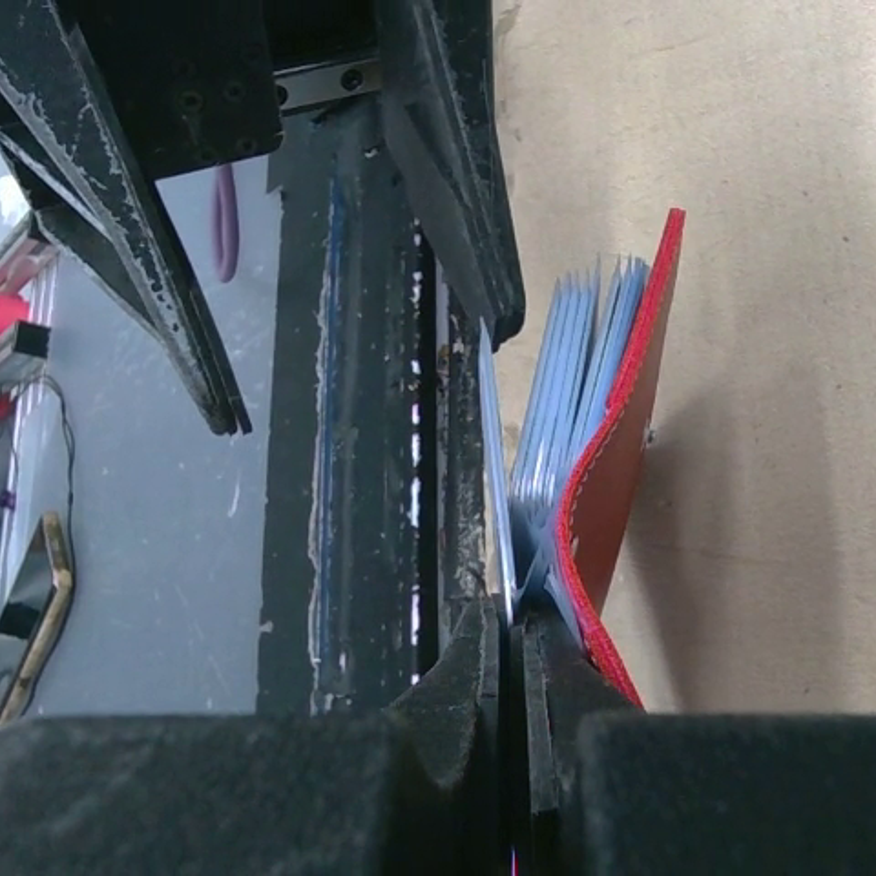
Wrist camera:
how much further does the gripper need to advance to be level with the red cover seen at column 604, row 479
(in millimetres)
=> 23 millimetres.
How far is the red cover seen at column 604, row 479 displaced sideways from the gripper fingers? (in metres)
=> Right by 0.018 metres.
